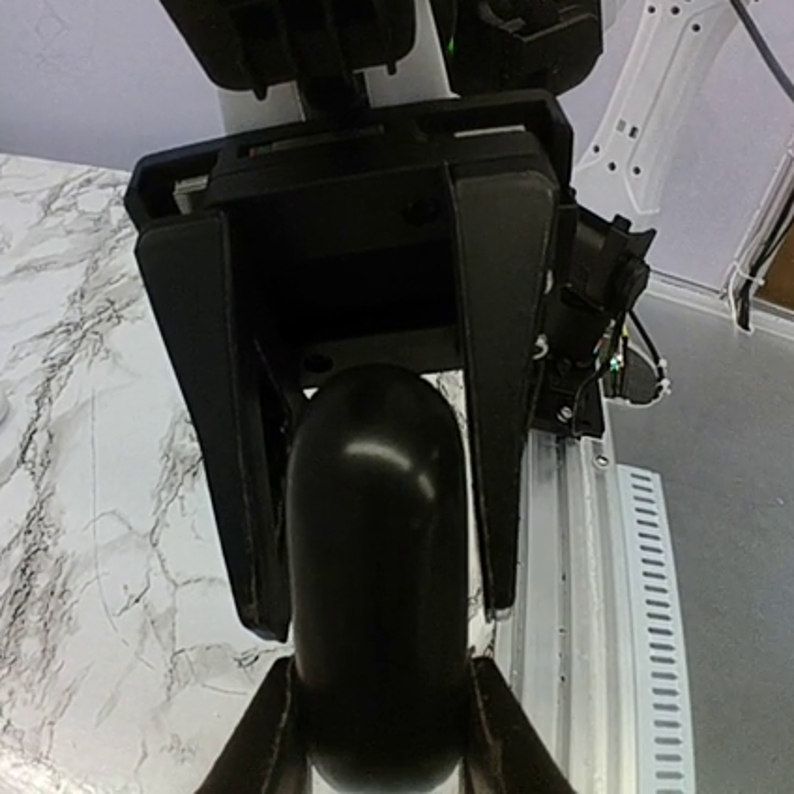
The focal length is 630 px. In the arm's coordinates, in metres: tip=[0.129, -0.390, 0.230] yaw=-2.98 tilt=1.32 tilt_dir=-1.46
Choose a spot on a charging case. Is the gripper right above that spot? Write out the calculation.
Charging case: pixel (371, 590)
Spot straight below the gripper: (384, 686)
Error right in the picture ≈ -0.007 m
Error up in the picture ≈ 0.001 m
Picture right, in the arm's axes = (cos(yaw), sin(yaw)) = (cos(-2.98), sin(-2.98)) = (-0.987, -0.161)
Picture up, in the arm's axes = (-sin(yaw), cos(yaw)) = (0.161, -0.987)
Move = error right · picture right + error up · picture up = -0.007 · (-0.987, -0.161) + 0.001 · (0.161, -0.987) = (0.007, 0.000) m
Goal = tip + move = (0.129, -0.390) + (0.007, 0.000) = (0.136, -0.390) m
Length of the move = √(0.007² + 0.000²) = 0.007 m
Lined up (within 0.02 m)? 0.007 < 0.02, so yes
